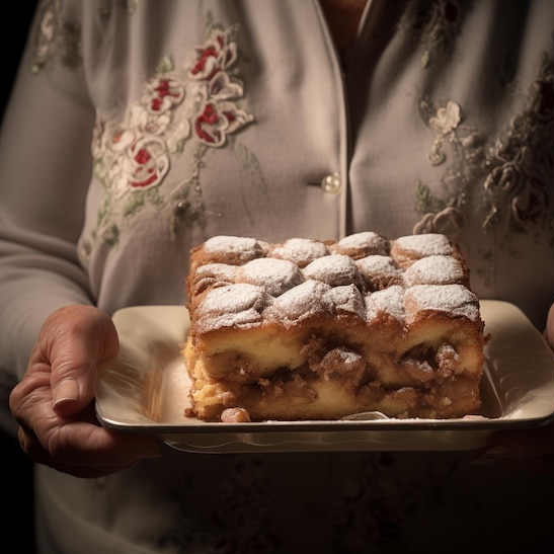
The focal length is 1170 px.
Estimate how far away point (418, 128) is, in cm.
84.5
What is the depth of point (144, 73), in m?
0.86
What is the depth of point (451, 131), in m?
0.84
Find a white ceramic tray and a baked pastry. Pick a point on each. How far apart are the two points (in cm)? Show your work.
White ceramic tray: pixel (165, 393), depth ≈ 77.8 cm
Baked pastry: pixel (331, 329), depth ≈ 71.8 cm
Difference in the image plane ≈ 11.7 cm
Depth difference = 77.8 − 71.8 = 6.0 cm
Total distance = √(difference in the image plane² + depth difference²) = √(11.7² + 6.0²) = 13.1 cm
